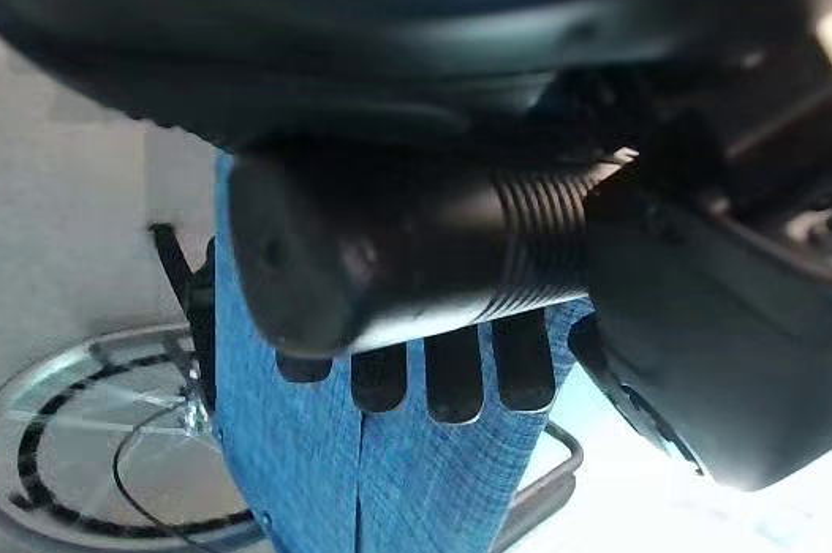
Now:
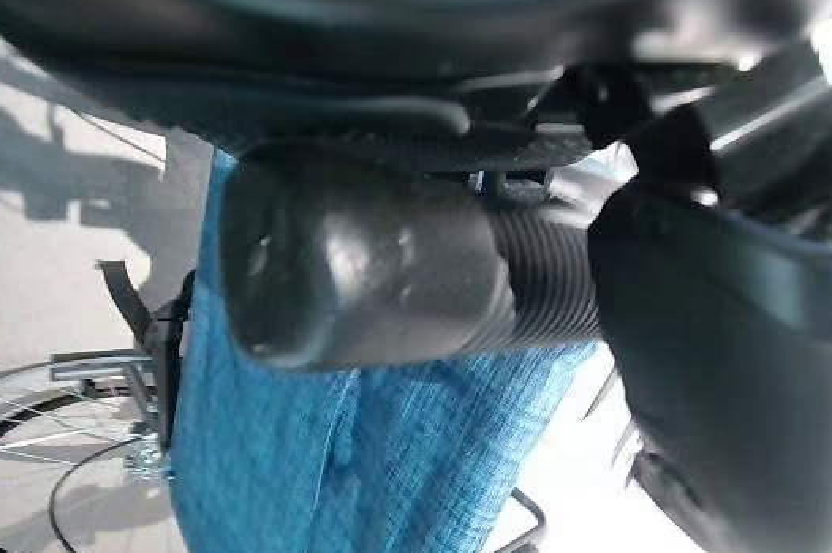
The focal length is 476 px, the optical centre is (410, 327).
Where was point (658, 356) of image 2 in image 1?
on the gripper
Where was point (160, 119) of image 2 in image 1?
on the gripper
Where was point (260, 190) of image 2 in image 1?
on the gripper
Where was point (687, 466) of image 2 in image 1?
on the gripper
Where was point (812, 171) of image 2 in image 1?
on the gripper
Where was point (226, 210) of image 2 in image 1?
on the gripper
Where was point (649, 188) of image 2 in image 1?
on the gripper
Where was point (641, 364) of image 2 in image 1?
on the gripper
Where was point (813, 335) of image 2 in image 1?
on the gripper
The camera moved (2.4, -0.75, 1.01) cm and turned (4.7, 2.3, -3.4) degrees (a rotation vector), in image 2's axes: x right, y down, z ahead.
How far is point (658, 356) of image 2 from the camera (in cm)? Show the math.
In image 1: it moves with the camera, so can't triangulate
Depth ≈ 6.8 cm
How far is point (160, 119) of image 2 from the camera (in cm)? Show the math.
In image 1: it moves with the camera, so can't triangulate
Depth ≈ 6.1 cm
